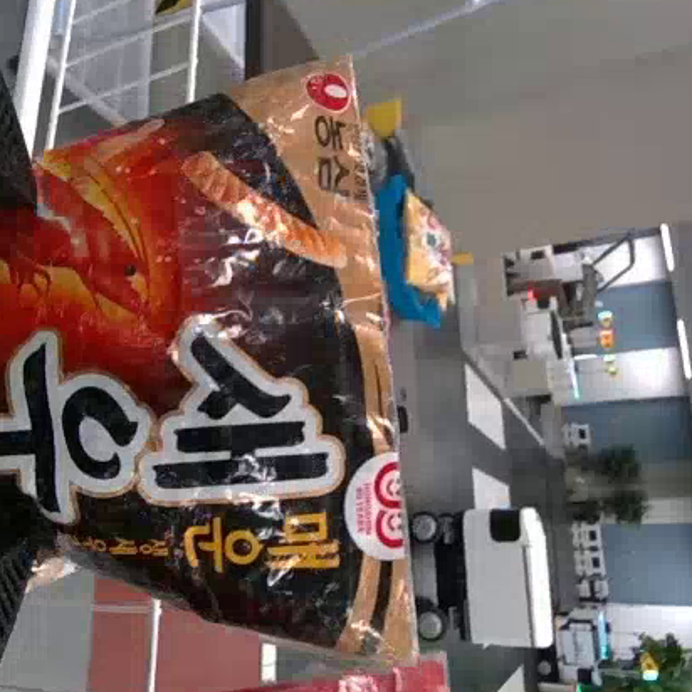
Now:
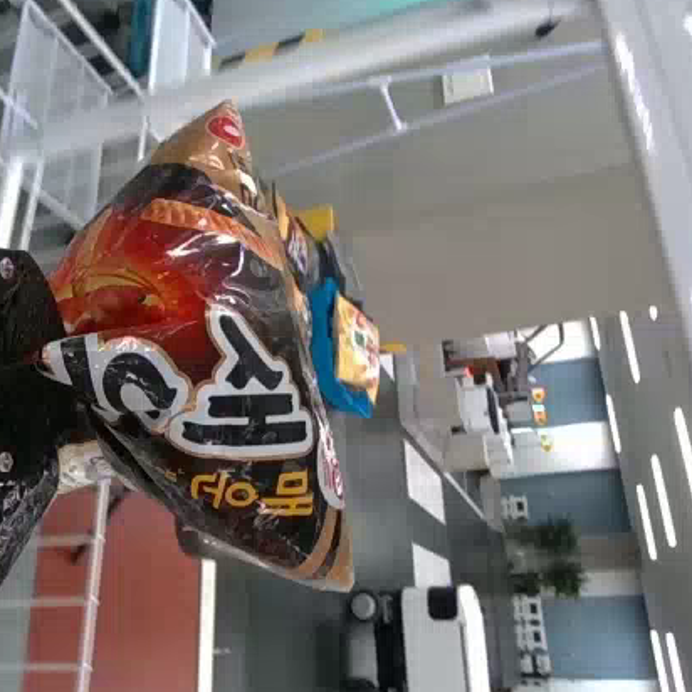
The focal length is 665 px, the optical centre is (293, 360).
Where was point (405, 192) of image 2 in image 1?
[481, 77]
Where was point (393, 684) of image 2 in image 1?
[454, 602]
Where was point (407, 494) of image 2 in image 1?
[467, 420]
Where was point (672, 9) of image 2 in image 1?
out of view
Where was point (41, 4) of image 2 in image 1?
out of view
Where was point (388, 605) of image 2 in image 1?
[449, 527]
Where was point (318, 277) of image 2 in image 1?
[385, 176]
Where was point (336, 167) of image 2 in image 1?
[404, 54]
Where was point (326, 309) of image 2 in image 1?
[395, 208]
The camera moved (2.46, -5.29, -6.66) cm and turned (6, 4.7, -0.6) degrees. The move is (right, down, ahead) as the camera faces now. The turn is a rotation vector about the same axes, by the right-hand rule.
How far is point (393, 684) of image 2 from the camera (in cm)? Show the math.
Match in image 1: (454, 602)
Lens distortion: small
Corrected for the turn = (454, 602) rotated by (-6, -4.7, 0.6) degrees = (400, 681)
Shift in x = 400 - 393 = 7 px, too small to triangulate
Estimated depth ~ 362.9 cm
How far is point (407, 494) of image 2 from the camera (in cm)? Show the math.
Match in image 1: (467, 420)
Lens distortion: small
Corrected for the turn = (467, 420) rotated by (-6, -4.7, 0.6) degrees = (411, 491)
Shift in x = 411 - 407 = 4 px, too small to triangulate
Estimated depth ~ 584.9 cm
